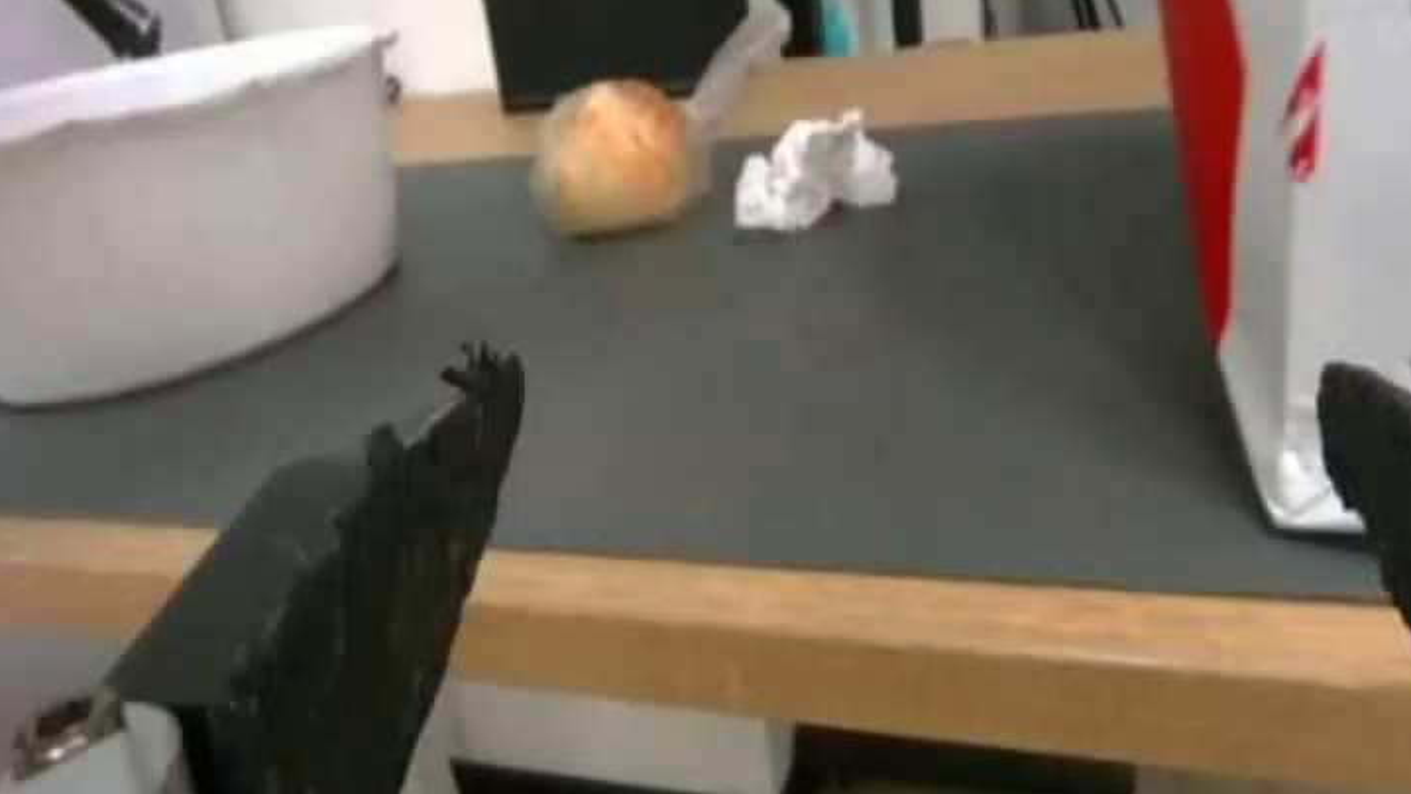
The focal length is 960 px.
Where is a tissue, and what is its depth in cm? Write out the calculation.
Position in the image: (826, 164)
Edge pixels: (736, 195), (884, 149)
Apparent size = √((884 - 736)² + (195 - 149)²) = 155 px
Real size ≈ 8.2 cm
Distance = focal length × real size / apparent size = 960 × 8.2 / 155 = 50.8 cm
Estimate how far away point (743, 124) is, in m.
0.688
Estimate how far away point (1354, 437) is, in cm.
11.7
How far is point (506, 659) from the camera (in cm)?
27.1
